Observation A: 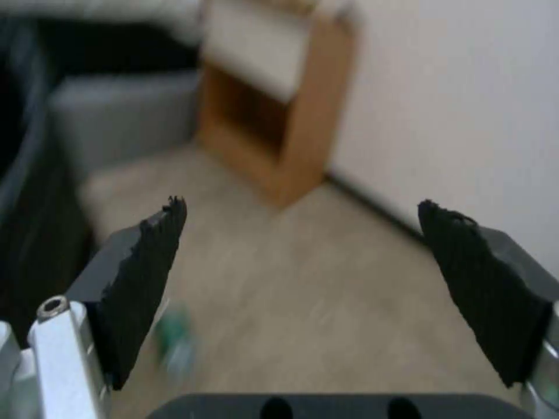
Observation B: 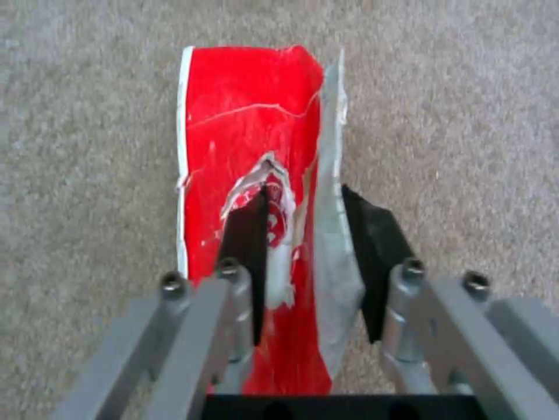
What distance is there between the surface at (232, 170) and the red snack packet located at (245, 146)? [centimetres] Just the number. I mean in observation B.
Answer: 1.0
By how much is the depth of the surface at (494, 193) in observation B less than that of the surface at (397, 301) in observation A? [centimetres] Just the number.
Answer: 56.4
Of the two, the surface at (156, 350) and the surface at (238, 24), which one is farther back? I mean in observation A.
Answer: surface at (238, 24)
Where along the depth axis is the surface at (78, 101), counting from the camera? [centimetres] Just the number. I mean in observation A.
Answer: 71.8
